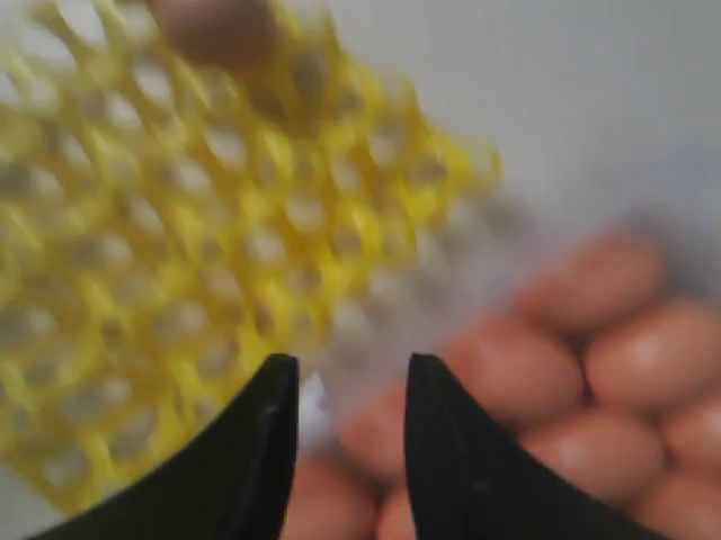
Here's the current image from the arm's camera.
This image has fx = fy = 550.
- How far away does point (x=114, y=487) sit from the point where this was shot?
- roughly 0.23m
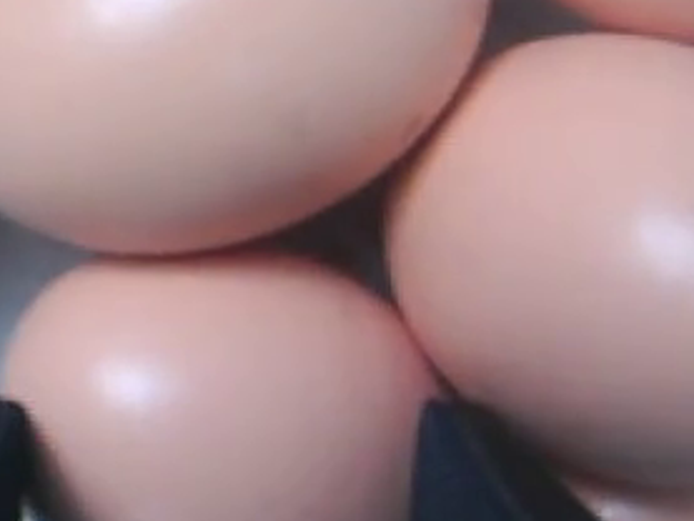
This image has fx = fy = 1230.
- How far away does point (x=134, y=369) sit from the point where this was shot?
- roughly 0.11m
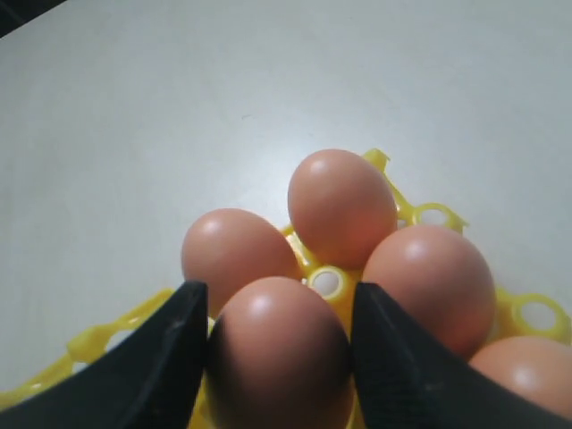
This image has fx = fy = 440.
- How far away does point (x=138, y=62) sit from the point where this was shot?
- roughly 0.40m
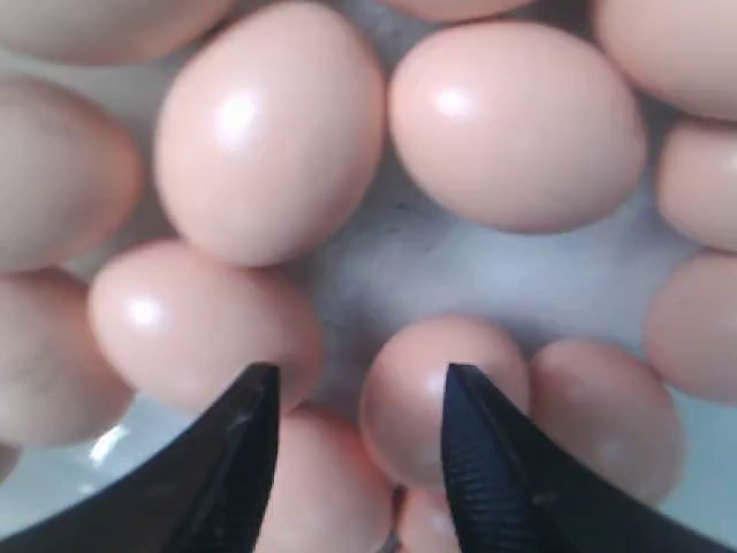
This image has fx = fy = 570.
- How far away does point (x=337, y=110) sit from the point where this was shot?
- roughly 0.10m
